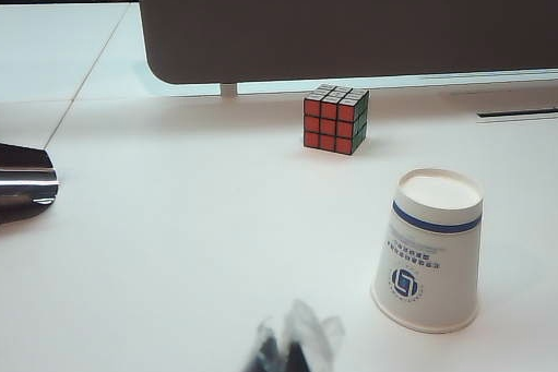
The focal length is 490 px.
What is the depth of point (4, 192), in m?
0.405
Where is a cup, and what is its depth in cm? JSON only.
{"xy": [430, 247], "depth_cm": 29.1}
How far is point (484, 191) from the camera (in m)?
0.472
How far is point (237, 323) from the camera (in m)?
0.313
